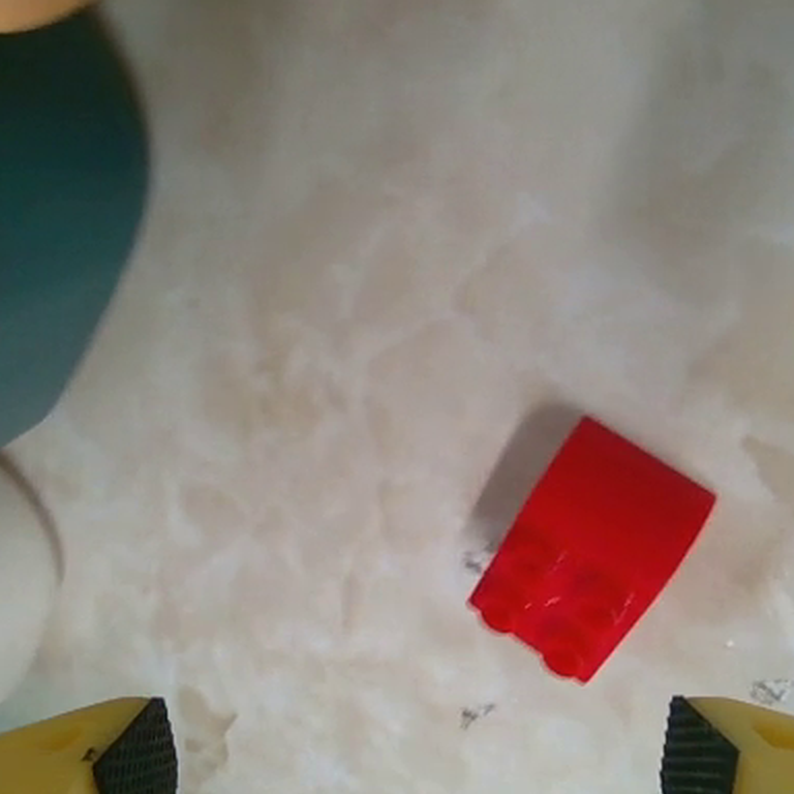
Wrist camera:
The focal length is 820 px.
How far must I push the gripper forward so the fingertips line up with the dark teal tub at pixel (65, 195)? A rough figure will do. approx. 11 centimeters
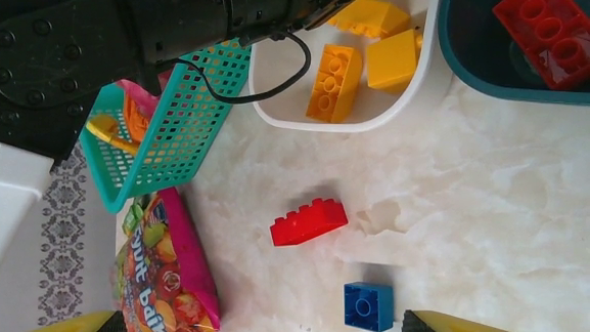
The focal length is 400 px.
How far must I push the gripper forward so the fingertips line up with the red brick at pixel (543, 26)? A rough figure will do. approx. 17 centimeters
